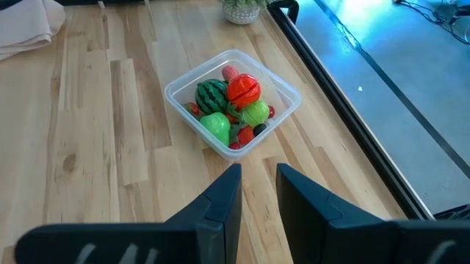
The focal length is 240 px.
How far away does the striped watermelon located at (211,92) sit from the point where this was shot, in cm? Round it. Approximately 39 centimetres.
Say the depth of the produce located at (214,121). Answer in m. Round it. 0.37 metres or so.
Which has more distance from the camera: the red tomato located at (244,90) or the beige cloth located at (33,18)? The beige cloth is deeper.
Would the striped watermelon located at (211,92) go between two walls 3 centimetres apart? nope
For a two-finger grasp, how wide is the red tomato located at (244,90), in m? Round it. About 0.05 metres.
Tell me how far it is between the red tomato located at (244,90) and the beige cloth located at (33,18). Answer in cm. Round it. The distance is about 45 centimetres.
